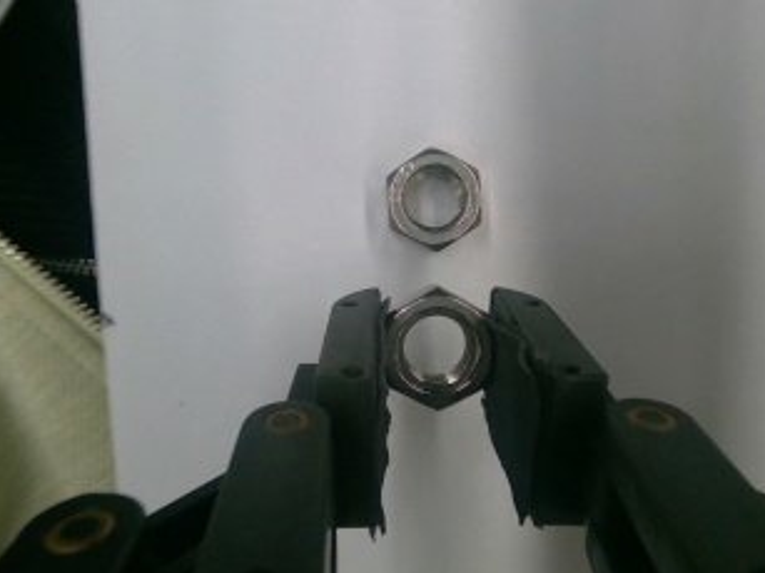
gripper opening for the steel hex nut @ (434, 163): 2.1 cm.
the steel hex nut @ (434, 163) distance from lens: 12.4 cm.
